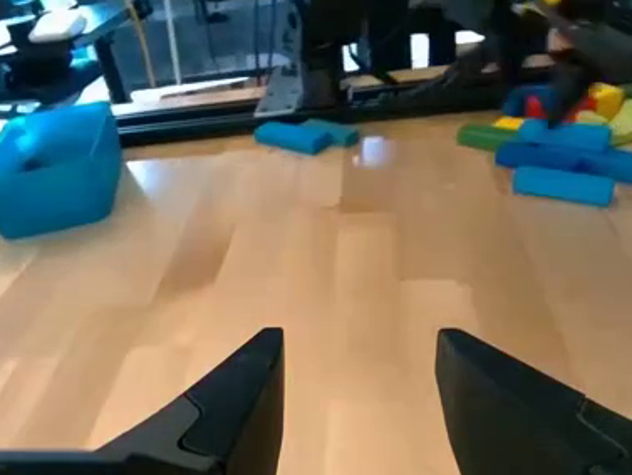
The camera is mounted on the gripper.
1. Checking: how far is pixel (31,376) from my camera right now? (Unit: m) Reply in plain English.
Pixel (31,376) sits about 0.36 m away.
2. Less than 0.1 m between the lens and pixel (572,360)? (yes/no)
no
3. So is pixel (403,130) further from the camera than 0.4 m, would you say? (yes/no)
yes
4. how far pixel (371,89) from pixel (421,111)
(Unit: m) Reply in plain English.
Looks like 0.07 m.
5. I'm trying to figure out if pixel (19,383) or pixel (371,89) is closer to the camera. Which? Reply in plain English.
Pixel (19,383) is the nearer one.
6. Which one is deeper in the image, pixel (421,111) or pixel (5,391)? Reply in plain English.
My answer is pixel (421,111).
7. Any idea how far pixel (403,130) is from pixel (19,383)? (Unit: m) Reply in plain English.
~0.45 m
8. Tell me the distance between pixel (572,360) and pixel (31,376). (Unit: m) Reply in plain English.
About 0.35 m.
